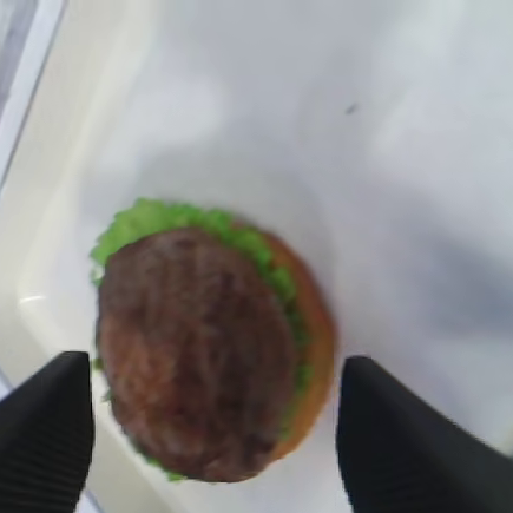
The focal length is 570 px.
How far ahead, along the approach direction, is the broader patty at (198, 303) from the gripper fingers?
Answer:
7.8 centimeters
